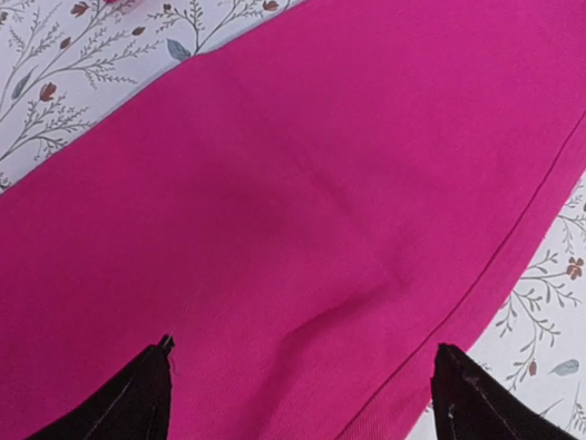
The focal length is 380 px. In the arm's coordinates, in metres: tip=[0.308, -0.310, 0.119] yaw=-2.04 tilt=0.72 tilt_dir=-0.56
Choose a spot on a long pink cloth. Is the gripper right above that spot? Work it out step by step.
Long pink cloth: pixel (324, 199)
Spot straight below the gripper: (287, 323)
Error right in the image ≈ 0.022 m
Error up in the image ≈ 0.068 m
Image right, in the arm's axes = (cos(yaw), sin(yaw)) = (cos(-2.04), sin(-2.04)) = (-0.452, -0.892)
Image up, in the arm's axes = (-sin(yaw), cos(yaw)) = (0.892, -0.452)
Move = error right × image right + error up × image up = 0.022 × (-0.452, -0.892) + 0.068 × (0.892, -0.452) = (0.051, -0.050) m
New position = tip + move = (0.308, -0.310) + (0.051, -0.050) = (0.359, -0.360) m
Distance to move = √(0.051² + (-0.050)²) = 0.071 m
Lined up (within 0.02 m)? 0.071 ≥ 0.02, so no
